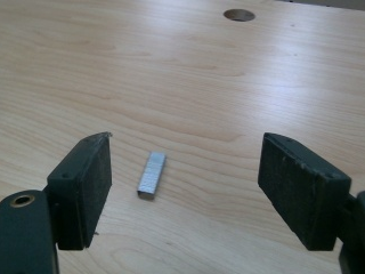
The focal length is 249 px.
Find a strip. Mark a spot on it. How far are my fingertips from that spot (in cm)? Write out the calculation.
Where the fingertips would meet: at (185, 151), depth ~ 11.2 cm
Strip: at (151, 174), depth ~ 18.4 cm
Ahead = object depth - fingertip depth = 18.4 - 11.2 = 7.2 cm
Right of the fingertips ~ -2.0 cm
Down from the fingertips ~ 2.1 cm
Total distance = sqrt(ahead**2 + right**2 + down**2) = sqrt(7.2**2 + (-2.0)**2 + 2.1**2) = 7.8 cm
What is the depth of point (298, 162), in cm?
7.7
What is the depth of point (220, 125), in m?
0.227
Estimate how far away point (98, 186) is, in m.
0.083
